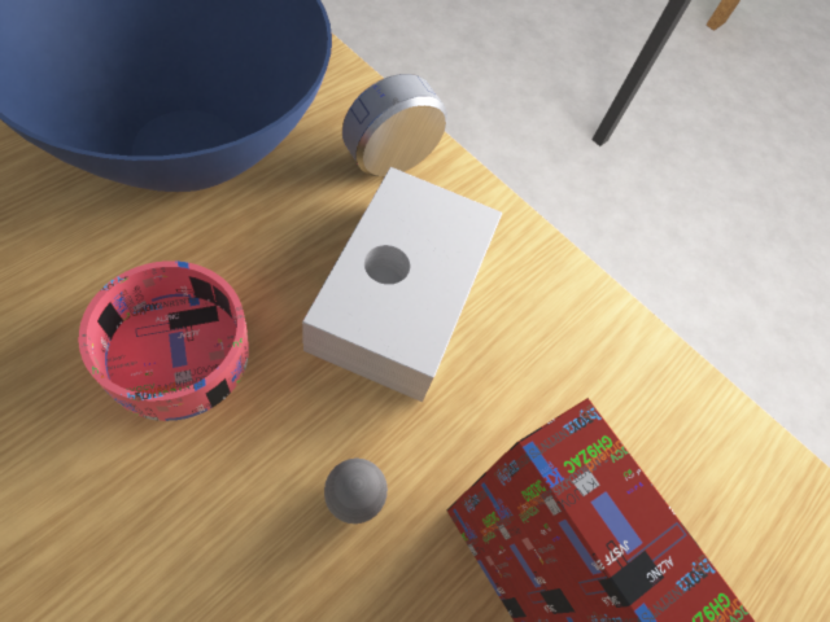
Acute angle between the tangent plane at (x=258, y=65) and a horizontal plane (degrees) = 54
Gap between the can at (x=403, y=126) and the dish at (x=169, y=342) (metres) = 0.150
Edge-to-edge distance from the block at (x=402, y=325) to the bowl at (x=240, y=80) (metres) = 0.076
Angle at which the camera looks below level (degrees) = 61
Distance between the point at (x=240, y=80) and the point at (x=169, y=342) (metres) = 0.237
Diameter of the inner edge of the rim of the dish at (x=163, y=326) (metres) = 0.092
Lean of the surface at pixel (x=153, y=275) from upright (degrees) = 1
